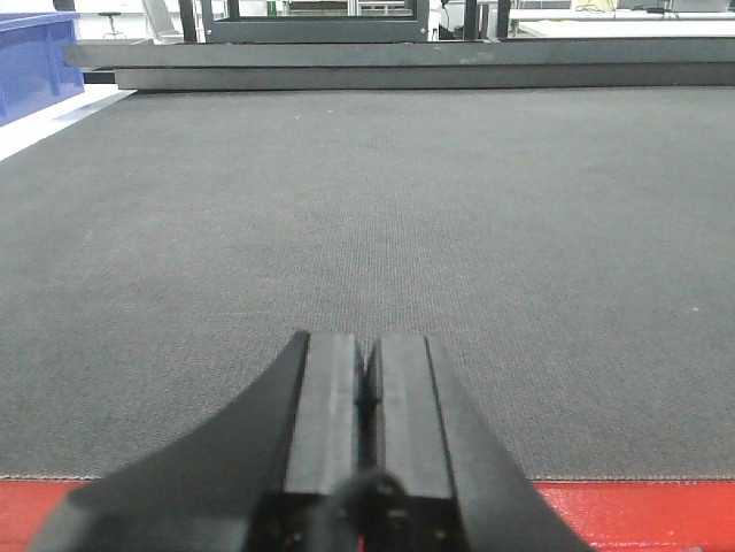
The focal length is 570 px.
### How far does the camera sit from the surface at (683,245) in inches? Answer in JSON.
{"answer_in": 17.4}

### Please tell me the depth of the surface at (408,89) as seen from the camera. Measure in inches. Answer in JSON.
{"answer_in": 42.2}

### Is the surface at (280,89) farther from the camera than the surface at (116,322), or is it the other way around? Answer in JSON.
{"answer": "surface at (280,89)"}

### Range to the surface at (610,444) in inches? Answer in JSON.
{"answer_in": 10.2}

### What is the distance between the camera and the surface at (214,262) in inches? Answer in JSON.
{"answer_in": 16.9}

### Tell me how far into the scene the surface at (716,56) sits, measured from the camera. Measure in inches. Answer in JSON.
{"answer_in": 41.4}

### The surface at (408,89) and the surface at (683,245): distance in inches? Answer in JSON.
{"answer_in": 28.1}

